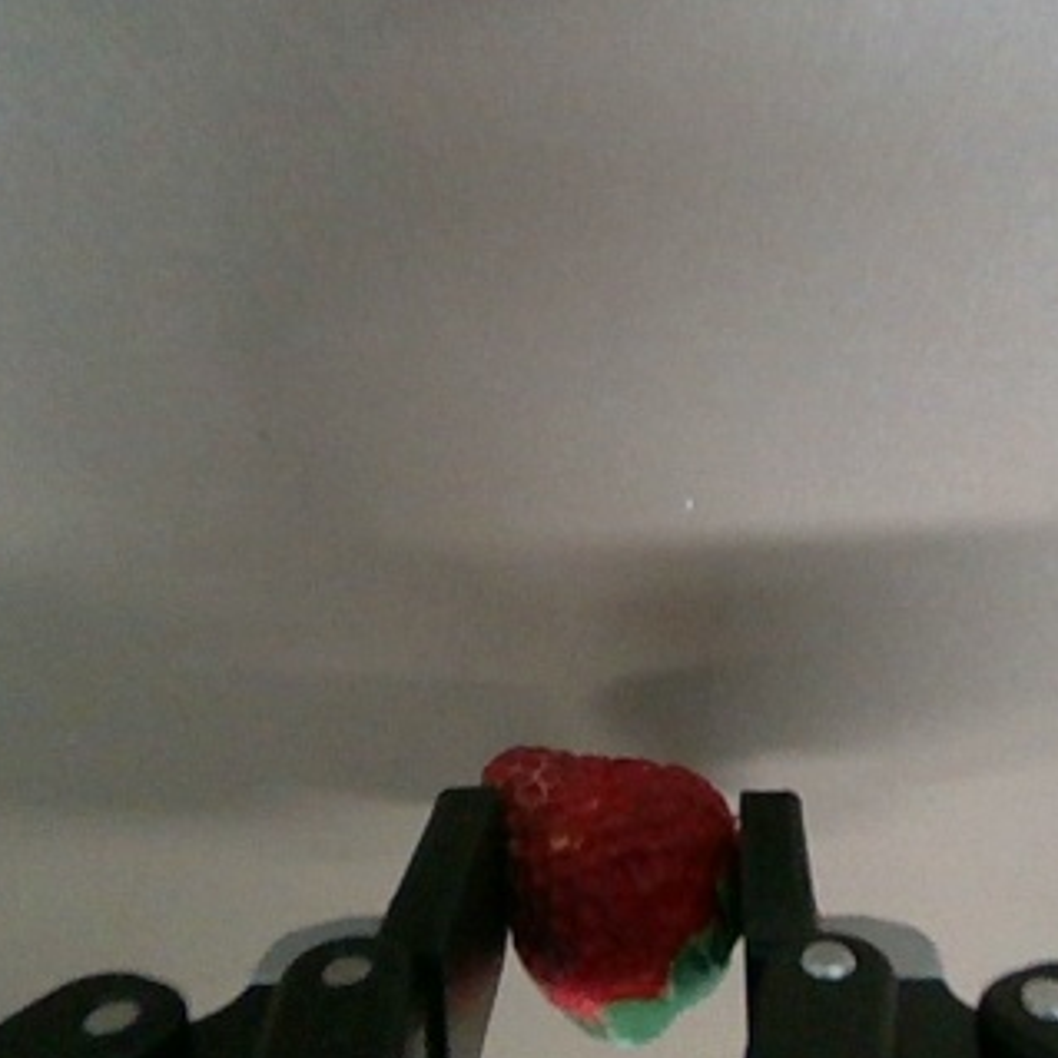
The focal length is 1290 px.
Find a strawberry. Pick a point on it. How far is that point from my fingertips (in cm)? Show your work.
Where the fingertips would meet: at (620, 860), depth: about 16.4 cm
Strawberry: at (618, 844), depth: about 15.0 cm
Ahead = object depth - fingertip depth = 15.0 - 16.4 = -1.4 cm
Right of the fingertips: about 0.1 cm
Down from the fingertips: about -0.7 cm
Total distance = sqrt(ahead^2 + right^2 + down^2) = sqrt((-1.4)^2 + 0.1^2 + (-0.7)^2) = 1.6 cm
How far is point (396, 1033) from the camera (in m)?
0.11
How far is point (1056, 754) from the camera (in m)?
0.19
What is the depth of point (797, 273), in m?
0.15
